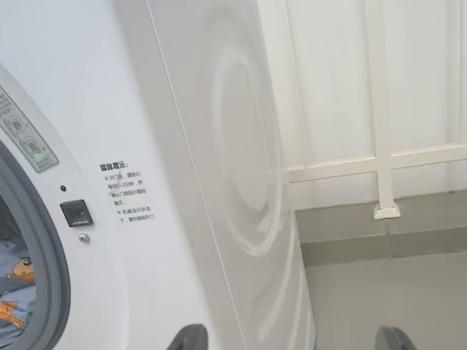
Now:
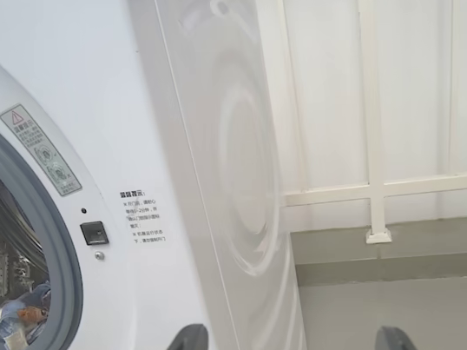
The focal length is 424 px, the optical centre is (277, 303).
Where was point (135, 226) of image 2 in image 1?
[120, 203]
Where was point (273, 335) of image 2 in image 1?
[280, 319]
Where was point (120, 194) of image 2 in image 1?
[100, 167]
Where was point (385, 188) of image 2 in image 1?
[393, 159]
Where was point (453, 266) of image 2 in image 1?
[466, 240]
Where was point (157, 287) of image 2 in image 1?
[149, 271]
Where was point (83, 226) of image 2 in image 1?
[64, 205]
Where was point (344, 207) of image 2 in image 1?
[349, 182]
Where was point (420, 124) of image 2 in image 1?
[429, 91]
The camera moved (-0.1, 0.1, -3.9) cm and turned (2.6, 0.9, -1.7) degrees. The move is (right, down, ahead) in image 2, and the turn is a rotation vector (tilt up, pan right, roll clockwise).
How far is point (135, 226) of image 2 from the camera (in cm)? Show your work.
Match in image 1: (120, 203)
Lens distortion: small
Corrected for the turn = (120, 203) rotated by (-2.6, -0.9, 1.7) degrees = (117, 218)
Shift in x = 117 − 135 = -18 px
Pixels from centre = 117 − 277 = -160 px
Depth = (focal length × move right − pixels from centre × move ahead) ÷ shift = (424 × (-0.1) − (-160) × (-3.9)) ÷ (-18) = (-42.4 − 624) ÷ (-18) = -666.4 ÷ (-18) = 37.0 cm
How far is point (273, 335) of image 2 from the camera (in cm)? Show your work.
Match in image 1: (280, 319)
Lens distortion: small
Corrected for the turn = (280, 319) rotated by (-2.6, -0.9, 1.7) degrees = (273, 338)
Shift in y = 338 − 335 = 3 px, too small to triangulate
Estimated depth ≈ 66.1 cm
